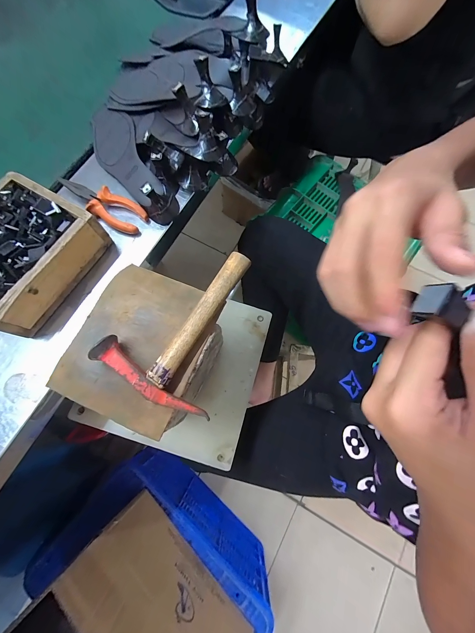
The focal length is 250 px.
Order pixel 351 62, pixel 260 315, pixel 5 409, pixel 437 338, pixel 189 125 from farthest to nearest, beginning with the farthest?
pixel 351 62 → pixel 260 315 → pixel 189 125 → pixel 5 409 → pixel 437 338

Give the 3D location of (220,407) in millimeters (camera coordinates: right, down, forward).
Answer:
(-29, 157, 433)

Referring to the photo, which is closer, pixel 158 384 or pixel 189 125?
pixel 158 384

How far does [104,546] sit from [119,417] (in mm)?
413

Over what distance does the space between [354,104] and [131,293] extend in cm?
66.8

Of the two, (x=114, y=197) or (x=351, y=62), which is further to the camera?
(x=351, y=62)

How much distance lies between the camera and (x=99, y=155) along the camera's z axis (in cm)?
43.1

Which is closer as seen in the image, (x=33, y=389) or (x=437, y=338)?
(x=437, y=338)

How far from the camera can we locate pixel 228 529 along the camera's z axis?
848 millimetres

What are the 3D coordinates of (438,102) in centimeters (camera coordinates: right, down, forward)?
(43.6, -46.3, 54.3)

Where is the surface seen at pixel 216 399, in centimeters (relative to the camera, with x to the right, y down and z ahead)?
(-3.6, 14.4, 43.5)

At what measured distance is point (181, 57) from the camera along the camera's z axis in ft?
1.418

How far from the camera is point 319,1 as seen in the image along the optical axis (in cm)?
55.7

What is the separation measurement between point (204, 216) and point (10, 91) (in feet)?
2.670

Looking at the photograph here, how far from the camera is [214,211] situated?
1.299 metres

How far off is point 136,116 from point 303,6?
0.495 meters

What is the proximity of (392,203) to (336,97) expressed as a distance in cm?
63.6

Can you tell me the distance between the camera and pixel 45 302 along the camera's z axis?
341 mm

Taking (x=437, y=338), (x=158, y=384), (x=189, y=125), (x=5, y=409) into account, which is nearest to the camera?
(x=437, y=338)

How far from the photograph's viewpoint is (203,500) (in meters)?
0.891

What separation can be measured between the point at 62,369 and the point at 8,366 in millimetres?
106

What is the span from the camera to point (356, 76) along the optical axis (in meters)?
0.557

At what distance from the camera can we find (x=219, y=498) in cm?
96.2
